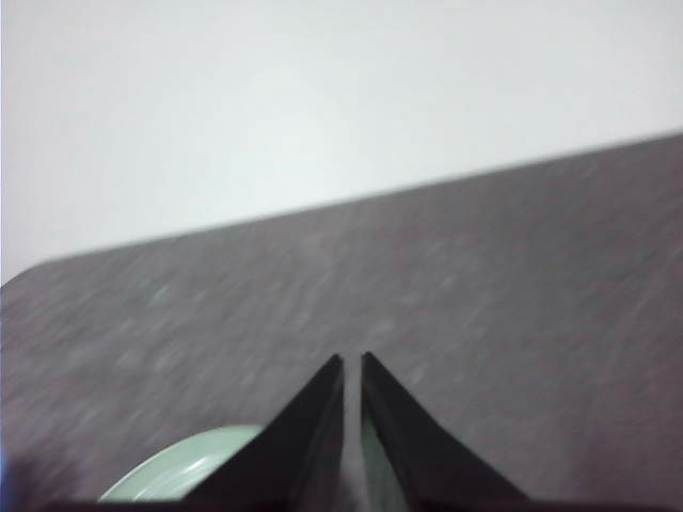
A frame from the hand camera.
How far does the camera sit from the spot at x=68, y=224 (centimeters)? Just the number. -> 89.9
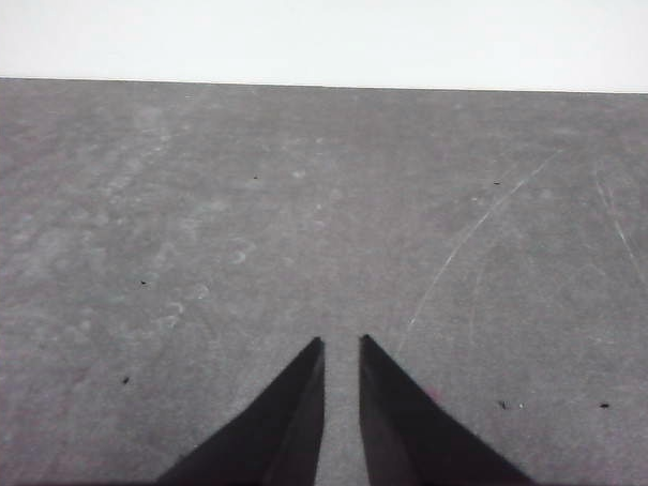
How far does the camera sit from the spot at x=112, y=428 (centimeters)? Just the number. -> 23.8
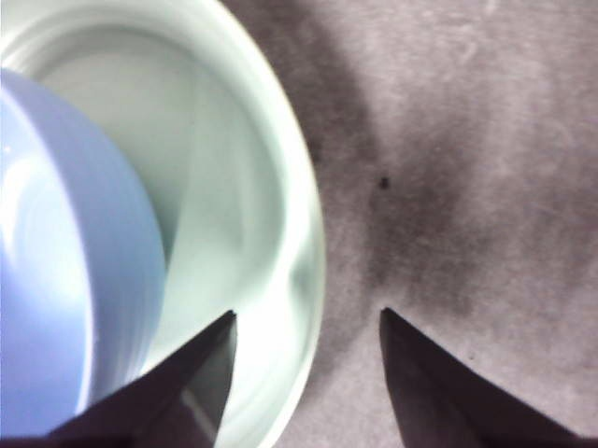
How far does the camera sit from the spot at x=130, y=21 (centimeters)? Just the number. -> 15.8
